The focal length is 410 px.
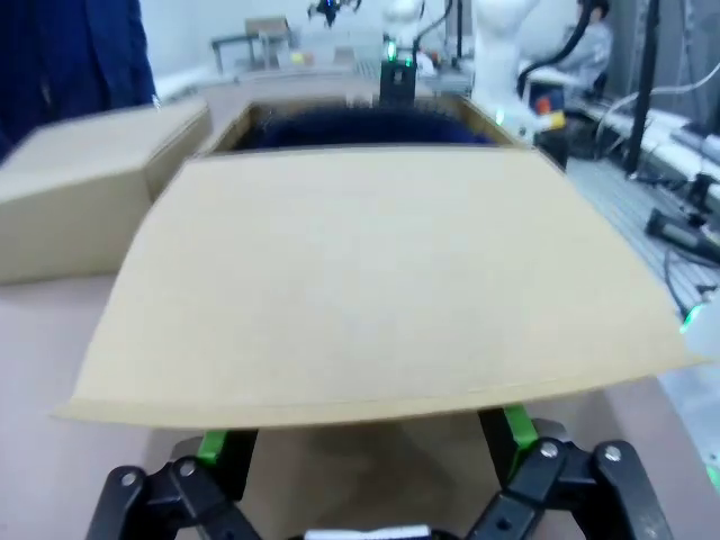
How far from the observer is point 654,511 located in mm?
63

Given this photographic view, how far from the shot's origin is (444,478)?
0.167 meters

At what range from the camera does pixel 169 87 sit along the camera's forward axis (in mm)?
1243

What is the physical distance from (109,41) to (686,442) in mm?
888

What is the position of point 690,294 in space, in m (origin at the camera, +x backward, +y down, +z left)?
(-0.473, 0.028, -0.499)

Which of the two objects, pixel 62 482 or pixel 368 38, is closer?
pixel 62 482

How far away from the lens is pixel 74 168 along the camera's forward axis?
257 mm

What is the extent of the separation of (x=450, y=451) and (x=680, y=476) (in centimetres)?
13.0

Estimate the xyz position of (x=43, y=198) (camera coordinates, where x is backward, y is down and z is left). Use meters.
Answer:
(-0.246, -0.061, 0.248)

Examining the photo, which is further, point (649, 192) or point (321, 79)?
point (321, 79)

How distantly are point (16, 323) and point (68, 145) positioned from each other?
17.5cm

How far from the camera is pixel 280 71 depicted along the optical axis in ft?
5.731

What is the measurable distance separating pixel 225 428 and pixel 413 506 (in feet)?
0.319

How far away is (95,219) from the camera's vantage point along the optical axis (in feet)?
0.865

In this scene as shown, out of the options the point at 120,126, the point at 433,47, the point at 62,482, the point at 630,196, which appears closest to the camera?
the point at 62,482

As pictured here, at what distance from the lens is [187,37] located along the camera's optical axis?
281.6cm

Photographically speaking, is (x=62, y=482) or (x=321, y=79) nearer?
(x=62, y=482)

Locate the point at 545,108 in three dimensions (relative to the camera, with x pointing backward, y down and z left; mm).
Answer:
(-953, -449, -495)

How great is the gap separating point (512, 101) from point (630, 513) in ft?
3.177

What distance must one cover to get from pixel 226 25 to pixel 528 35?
2.522m

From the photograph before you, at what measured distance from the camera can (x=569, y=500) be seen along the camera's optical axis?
87 mm

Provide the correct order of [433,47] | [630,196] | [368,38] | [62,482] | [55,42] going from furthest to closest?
1. [368,38]
2. [433,47]
3. [630,196]
4. [55,42]
5. [62,482]

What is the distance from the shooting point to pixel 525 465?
8.7 centimetres
